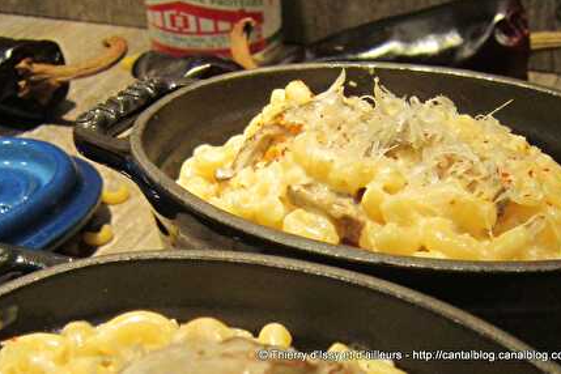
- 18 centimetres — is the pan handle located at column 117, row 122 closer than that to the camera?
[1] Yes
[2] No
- [2] No
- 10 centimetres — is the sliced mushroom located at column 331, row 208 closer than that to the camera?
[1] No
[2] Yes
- [1] No
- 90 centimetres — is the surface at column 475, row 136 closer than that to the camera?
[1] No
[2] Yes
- [2] Yes
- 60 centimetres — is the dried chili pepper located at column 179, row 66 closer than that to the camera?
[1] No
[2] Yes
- [2] Yes
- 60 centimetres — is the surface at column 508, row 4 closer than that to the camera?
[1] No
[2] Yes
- [2] Yes
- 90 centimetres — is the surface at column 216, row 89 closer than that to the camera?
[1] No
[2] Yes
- [2] Yes
